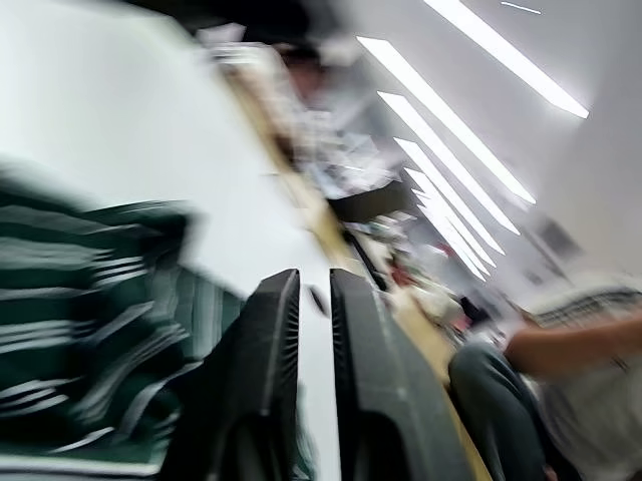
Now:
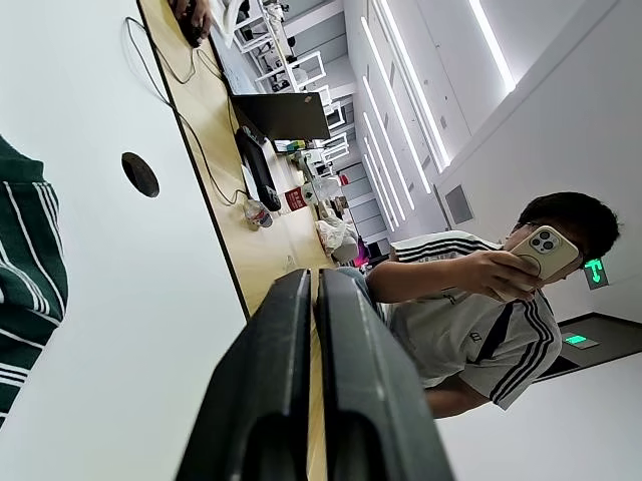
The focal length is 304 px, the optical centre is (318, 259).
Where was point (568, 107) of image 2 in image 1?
out of view
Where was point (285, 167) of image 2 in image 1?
[374, 246]
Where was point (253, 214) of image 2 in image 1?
hidden
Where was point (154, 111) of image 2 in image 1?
[303, 242]
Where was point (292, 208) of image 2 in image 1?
[400, 289]
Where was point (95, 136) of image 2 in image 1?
hidden
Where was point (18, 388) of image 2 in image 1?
out of view
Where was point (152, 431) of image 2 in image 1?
out of view
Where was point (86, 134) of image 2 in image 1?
hidden
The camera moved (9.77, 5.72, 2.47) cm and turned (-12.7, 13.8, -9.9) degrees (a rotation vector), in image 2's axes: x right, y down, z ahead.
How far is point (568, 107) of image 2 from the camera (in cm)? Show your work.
Match in image 1: out of view, so can't triangulate
Estimated depth: about 208.5 cm
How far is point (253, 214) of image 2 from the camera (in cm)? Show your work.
Match in image 1: hidden, so can't triangulate
Estimated depth: about 59.7 cm
